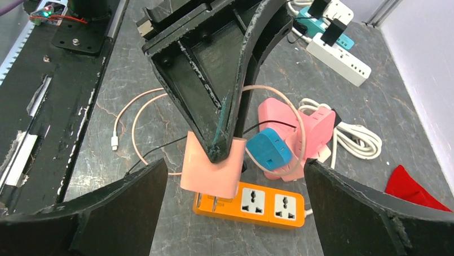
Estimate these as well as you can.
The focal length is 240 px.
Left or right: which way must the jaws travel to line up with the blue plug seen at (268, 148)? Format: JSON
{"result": "right"}
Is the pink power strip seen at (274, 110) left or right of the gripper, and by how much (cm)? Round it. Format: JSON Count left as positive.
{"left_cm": -6}
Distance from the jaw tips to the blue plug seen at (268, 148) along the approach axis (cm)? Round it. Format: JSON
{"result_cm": 12}
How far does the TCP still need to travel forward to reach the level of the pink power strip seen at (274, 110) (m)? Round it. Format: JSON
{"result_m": 0.21}
